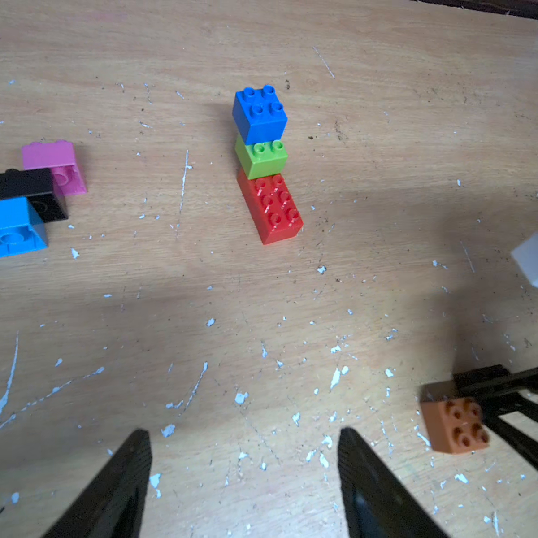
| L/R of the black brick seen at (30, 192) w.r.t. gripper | left |
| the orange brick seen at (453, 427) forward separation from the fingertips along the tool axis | 0.080 meters |
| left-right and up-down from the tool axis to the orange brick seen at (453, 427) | right: 0.151 meters, then down: 0.097 meters |
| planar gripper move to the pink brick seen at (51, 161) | left: 0.124 meters, then up: 0.059 meters |
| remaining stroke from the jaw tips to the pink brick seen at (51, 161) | 0.149 meters |
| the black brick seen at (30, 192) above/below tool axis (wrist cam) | up: 0.044 meters |
